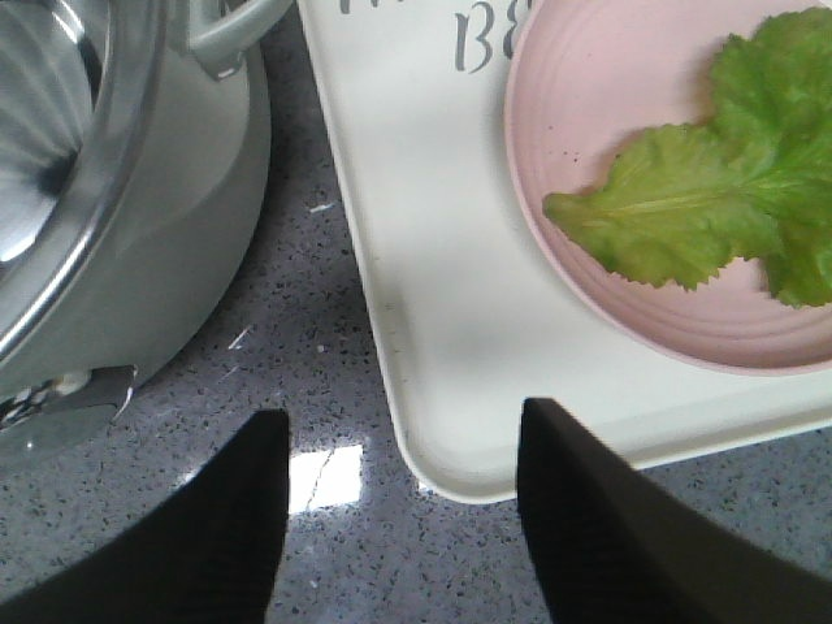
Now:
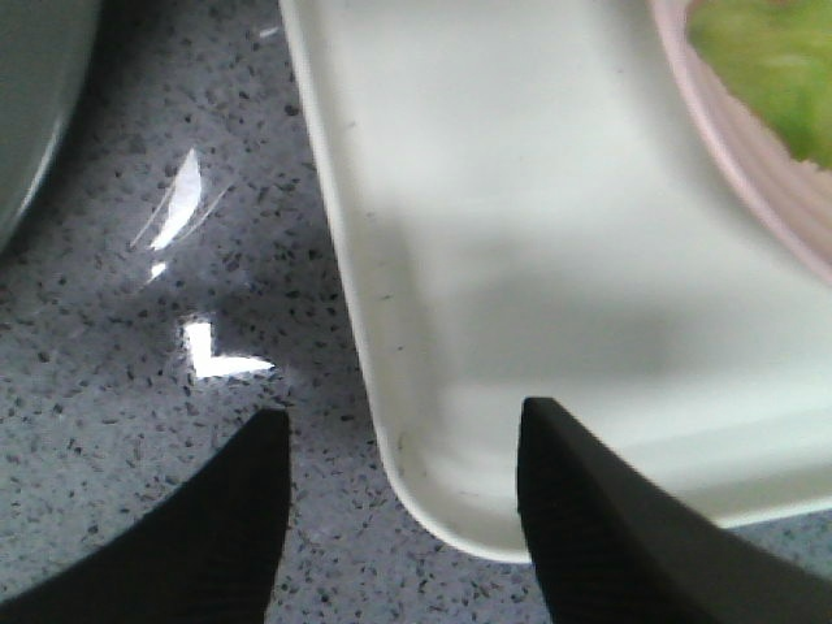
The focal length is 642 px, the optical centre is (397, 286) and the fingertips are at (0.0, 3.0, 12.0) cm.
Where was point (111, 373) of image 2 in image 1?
[239, 400]
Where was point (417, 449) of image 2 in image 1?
[417, 440]
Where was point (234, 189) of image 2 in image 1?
[313, 294]
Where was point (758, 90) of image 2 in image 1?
[584, 237]
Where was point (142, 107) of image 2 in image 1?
[266, 252]
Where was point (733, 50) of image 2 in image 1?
[570, 218]
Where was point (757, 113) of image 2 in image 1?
[585, 249]
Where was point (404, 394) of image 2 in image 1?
[408, 407]
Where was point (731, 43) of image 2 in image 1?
[568, 215]
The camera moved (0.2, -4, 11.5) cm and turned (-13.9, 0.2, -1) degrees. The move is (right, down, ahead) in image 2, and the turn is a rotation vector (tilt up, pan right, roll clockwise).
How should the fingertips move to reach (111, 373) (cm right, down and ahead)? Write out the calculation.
Match in image 1: (239, 400)
Lens distortion: small
Without the rotation = (239, 400) rotated by (13.9, -0.2, 1) degrees = (238, 240)
Disparity in y = 240 - 373 = -133 px
Pixels from centre = 240 - 286 = -46 px
Depth = (focal length · move down - pixels from centre · move ahead) / disparity = (642 · (-4) - (-46) · 11.5) / (-133) = (-2568 - (-529)) / (-133) = -2039 / (-133) = 15.3 cm
Right of the camera = (x - centre x) · depth / focal length = (111 - 397) · 15.3 / 642 = -6.8 cm
Down from the camera = (y - centre y) · depth / focal length = (373 - 286) · 15.3 / 642 = 2.1 cm
From the fingertips = (right, down, depth) - fingertips = (-6.8, 2.1, 15.3) - (0.0, 3.0, 12.0) = (-6.8, -0.9, 3.3) cm
Between the fingers? no
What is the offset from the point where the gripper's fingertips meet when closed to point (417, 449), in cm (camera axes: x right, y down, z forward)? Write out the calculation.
Match in image 1: (417, 440)
Lens distortion: small
Without the rotation = (417, 440) rotated by (13.9, -0.2, 1) degrees = (413, 282)
Disparity in y = 282 - 449 = -167 px
Pixels from centre = 282 - 286 = -4 px
Depth = (focal length · move down - pixels from centre · move ahead) / disparity = (642 · (-4) - (-4) · 11.5) / (-167) = (-2568 - (-46)) / (-167) = -2522 / (-167) = 15.1 cm
Right of the camera = (x - centre x) · depth / focal length = (417 - 397) · 15.1 / 642 = 0.5 cm
Down from the camera = (y - centre y) · depth / focal length = (449 - 286) · 15.1 / 642 = 3.8 cm
From the fingertips = (right, down, depth) - fingertips = (0.5, 3.8, 15.1) - (0.0, 3.0, 12.0) = (0.5, 0.8, 3.1) cm
Between the fingers? no
